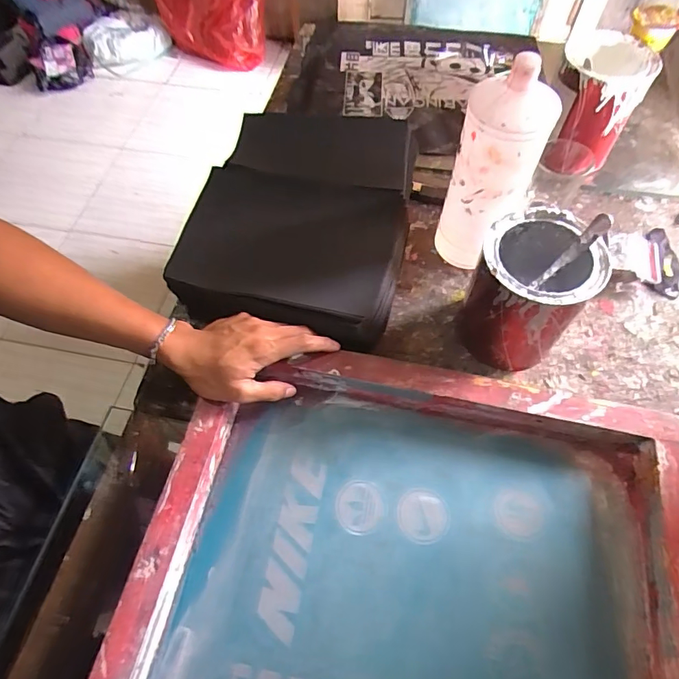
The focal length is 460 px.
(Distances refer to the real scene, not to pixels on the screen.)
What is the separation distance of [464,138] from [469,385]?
0.24 meters

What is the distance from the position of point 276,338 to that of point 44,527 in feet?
1.02

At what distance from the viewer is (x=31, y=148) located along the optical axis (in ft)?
5.02

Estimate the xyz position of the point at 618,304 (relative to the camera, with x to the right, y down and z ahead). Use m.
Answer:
(0.332, -0.042, 0.543)

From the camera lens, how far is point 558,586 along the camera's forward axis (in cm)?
40.3

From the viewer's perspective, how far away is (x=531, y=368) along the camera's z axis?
51.2 centimetres

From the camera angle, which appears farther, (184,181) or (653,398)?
(184,181)

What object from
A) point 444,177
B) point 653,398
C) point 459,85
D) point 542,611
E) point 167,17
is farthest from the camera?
point 167,17

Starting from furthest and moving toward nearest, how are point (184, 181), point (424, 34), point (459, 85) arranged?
point (184, 181)
point (424, 34)
point (459, 85)

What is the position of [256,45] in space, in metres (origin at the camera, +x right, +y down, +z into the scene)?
(-0.327, -1.156, 1.765)

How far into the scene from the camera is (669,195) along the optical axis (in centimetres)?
62.7

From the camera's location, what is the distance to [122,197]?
59.58 inches

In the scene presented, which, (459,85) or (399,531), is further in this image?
(459,85)

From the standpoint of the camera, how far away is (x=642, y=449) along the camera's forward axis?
0.43 meters

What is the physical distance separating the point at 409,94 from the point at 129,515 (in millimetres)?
743

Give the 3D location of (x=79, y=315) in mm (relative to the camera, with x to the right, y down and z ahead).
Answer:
(-236, -22, 412)

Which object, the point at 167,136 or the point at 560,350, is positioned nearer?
the point at 560,350

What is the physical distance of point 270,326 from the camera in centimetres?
46.7

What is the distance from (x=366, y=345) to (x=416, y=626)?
26.4 centimetres

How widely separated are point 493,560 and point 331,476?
6.47 inches

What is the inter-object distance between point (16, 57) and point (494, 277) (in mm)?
2066

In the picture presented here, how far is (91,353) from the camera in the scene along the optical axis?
1188 mm

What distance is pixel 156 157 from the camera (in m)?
1.57
